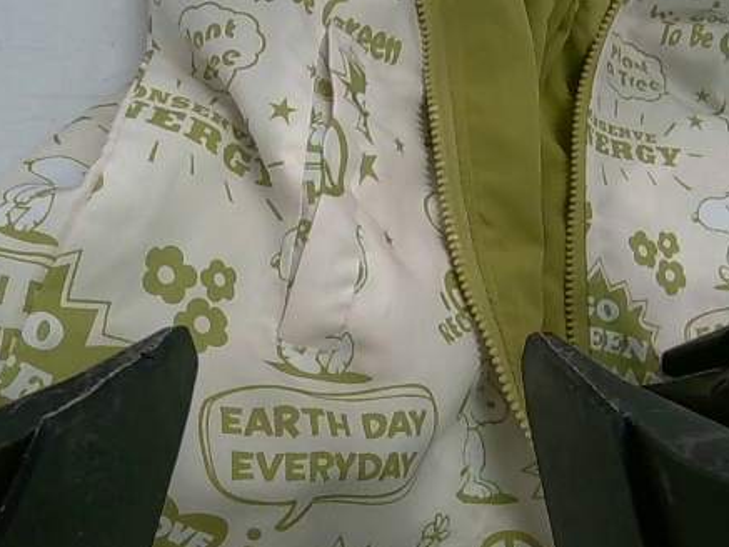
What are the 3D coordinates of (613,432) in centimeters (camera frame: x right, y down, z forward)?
(3.5, 2.2, 9.1)

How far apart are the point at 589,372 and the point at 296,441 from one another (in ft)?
0.323

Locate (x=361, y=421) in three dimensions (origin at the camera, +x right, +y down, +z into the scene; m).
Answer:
(-0.001, 0.044, 0.198)

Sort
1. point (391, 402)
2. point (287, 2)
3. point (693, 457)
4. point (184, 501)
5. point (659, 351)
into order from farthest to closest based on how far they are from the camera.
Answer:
point (659, 351)
point (287, 2)
point (391, 402)
point (184, 501)
point (693, 457)

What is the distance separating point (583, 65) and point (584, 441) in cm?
22.9

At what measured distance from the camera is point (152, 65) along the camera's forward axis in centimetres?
22.9

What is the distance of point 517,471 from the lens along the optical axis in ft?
0.809

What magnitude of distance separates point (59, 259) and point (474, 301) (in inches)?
5.61

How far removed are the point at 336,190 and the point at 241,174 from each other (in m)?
0.034

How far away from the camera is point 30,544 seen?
85 mm

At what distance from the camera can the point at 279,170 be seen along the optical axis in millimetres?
212

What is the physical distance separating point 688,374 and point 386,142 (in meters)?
0.157

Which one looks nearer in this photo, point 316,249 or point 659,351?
point 316,249

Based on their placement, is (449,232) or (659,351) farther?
(659,351)

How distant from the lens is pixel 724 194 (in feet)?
1.039

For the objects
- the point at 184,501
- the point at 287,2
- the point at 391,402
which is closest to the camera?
the point at 184,501

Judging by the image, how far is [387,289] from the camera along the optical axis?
8.43 inches

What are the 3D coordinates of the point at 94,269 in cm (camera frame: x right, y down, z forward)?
(-7.3, -0.1, 17.9)

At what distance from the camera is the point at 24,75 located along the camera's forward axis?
0.889ft

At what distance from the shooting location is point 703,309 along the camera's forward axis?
11.75 inches

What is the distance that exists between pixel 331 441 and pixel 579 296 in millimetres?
142

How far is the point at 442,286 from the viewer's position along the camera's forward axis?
245 millimetres

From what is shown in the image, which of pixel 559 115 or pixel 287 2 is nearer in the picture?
pixel 287 2
